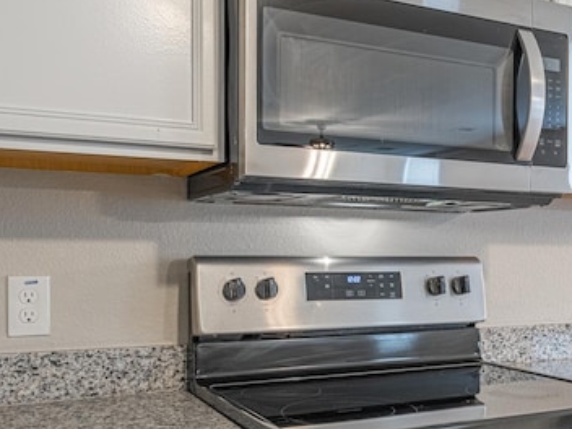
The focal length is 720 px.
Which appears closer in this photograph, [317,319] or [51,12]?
[51,12]

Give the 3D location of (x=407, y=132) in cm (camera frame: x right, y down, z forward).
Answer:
(24, -16, 140)

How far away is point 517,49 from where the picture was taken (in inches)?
58.8

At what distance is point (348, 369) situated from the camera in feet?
5.31

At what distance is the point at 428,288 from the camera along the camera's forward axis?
5.63 feet

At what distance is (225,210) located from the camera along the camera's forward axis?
165cm

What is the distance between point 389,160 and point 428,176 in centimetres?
9

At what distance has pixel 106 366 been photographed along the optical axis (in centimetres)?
152

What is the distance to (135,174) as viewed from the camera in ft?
5.16

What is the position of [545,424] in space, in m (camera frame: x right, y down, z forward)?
(0.45, 0.36, 1.18)

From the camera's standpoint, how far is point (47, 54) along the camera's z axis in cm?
125

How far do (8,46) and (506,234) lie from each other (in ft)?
4.17

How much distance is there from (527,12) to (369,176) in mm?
535

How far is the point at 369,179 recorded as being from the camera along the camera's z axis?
136cm

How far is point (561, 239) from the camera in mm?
1961

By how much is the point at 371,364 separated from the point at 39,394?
0.70m

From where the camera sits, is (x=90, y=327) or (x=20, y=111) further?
(x=90, y=327)

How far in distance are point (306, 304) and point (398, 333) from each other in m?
0.25

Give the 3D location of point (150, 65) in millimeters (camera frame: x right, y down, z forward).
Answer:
(-233, -258, 1312)

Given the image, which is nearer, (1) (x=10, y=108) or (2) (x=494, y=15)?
(1) (x=10, y=108)

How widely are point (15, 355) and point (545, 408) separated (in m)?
1.02
